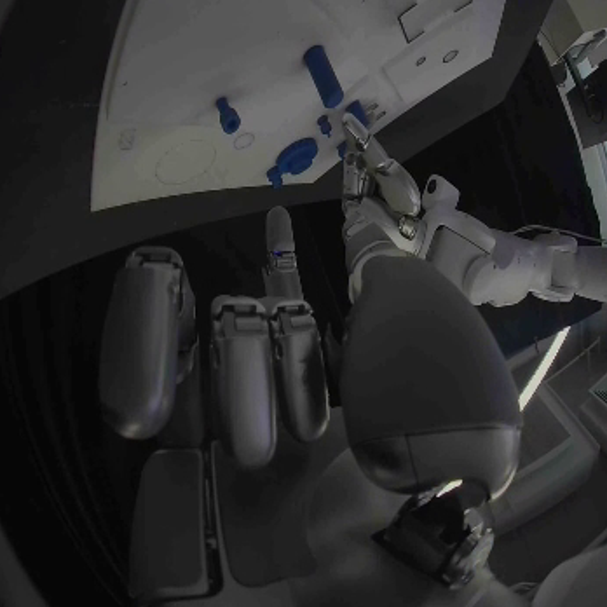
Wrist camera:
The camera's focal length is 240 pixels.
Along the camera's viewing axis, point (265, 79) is 0.139 meters out.
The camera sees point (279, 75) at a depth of 0.142 meters.
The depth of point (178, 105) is 0.121 meters.
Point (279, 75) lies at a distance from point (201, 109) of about 0.062 meters.
